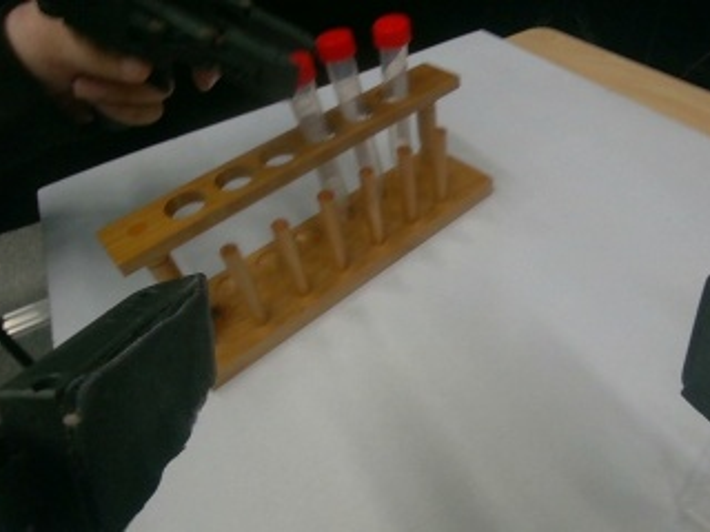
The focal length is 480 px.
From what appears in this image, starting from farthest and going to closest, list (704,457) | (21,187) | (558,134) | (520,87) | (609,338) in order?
1. (21,187)
2. (520,87)
3. (558,134)
4. (609,338)
5. (704,457)

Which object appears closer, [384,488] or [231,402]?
[384,488]

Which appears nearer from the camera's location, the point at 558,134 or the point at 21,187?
the point at 558,134

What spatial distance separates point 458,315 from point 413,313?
2.7 cm

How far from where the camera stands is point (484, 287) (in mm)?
301

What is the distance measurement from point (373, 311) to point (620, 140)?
0.260m

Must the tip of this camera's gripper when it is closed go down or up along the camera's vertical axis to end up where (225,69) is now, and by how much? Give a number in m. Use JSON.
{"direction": "up", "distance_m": 0.107}

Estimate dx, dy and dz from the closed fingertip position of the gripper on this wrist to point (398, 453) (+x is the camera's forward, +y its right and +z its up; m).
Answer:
(0.127, 0.003, -0.087)

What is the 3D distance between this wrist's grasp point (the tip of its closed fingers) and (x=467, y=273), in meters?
0.207

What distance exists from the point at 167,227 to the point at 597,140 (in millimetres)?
338

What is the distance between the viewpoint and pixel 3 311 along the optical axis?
1.357 m

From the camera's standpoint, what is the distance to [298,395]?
27.0 cm

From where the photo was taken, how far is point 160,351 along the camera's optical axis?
7.1 cm

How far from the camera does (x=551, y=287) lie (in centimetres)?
29.1

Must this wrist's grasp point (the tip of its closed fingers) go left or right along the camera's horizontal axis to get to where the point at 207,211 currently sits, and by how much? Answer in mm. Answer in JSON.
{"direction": "left", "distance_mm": 95}

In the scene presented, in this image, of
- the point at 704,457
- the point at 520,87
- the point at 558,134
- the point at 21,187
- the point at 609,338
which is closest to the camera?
the point at 704,457

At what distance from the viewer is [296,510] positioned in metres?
0.228

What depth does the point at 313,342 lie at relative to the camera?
0.964 feet

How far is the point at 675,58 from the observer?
126.3 centimetres

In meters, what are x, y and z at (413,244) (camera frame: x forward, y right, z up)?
(0.329, 0.041, 0.014)

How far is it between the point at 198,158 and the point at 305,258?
0.196 metres

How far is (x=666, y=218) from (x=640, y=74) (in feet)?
0.862

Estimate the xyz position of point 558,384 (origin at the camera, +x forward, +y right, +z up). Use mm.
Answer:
(247, 108, -63)

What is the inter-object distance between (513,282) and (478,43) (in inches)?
14.54

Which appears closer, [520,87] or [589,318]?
[589,318]

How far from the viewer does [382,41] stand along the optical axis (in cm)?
27.9

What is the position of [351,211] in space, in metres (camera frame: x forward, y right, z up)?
(0.350, -0.002, 0.039)
